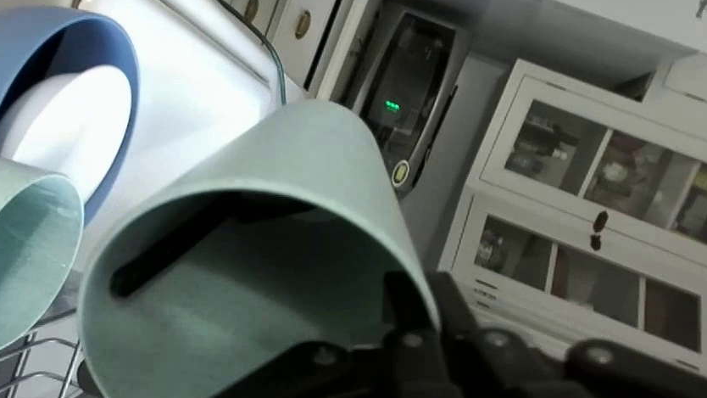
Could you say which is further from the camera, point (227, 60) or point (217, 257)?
point (227, 60)

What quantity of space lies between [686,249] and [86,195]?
5.431ft

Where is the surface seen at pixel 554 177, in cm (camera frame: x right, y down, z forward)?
(55.2, -5.6, 177.4)

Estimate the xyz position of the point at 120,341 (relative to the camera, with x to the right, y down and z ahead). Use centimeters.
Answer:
(-6.1, 3.7, 15.7)

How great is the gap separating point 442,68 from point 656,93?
54.8 centimetres

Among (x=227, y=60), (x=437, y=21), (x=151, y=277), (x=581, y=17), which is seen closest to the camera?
(x=151, y=277)

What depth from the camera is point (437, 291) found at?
15.3 centimetres

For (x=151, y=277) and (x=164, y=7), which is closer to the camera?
(x=151, y=277)

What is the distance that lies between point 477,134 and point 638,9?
0.549 m

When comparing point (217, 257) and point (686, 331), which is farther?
point (686, 331)

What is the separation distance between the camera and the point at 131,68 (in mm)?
427

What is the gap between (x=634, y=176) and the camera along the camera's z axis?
5.732 ft

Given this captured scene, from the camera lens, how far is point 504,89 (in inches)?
67.96

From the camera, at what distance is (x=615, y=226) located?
1.734 metres

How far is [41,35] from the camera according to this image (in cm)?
34.1

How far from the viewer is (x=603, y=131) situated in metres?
1.744

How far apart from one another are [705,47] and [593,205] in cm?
47.3

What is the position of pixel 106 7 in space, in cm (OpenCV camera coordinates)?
(-18.6, -14.4, 46.6)

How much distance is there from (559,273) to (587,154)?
335 millimetres

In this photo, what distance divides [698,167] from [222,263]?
179.1cm

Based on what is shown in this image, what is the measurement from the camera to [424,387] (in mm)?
102

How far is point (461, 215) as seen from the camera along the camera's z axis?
174.2 cm

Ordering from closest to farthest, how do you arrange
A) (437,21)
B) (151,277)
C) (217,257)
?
(151,277) < (217,257) < (437,21)
